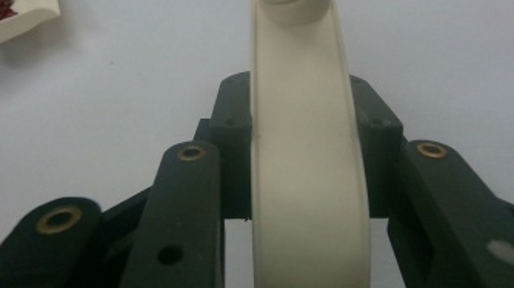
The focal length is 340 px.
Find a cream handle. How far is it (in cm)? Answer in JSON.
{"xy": [303, 173], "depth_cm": 7.6}
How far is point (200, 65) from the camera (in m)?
0.272
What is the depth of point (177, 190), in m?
0.063
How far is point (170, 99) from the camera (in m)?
0.256
